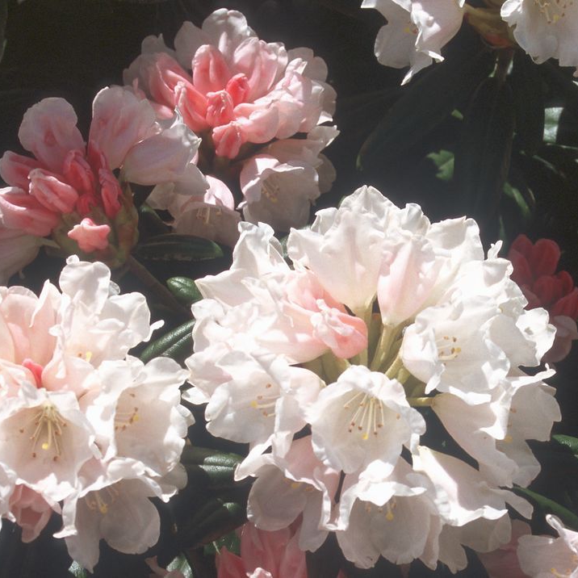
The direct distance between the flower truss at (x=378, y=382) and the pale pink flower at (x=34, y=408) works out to 4.9 in.
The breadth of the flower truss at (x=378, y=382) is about 5.8 in.
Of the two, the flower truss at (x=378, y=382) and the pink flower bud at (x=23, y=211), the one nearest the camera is the flower truss.
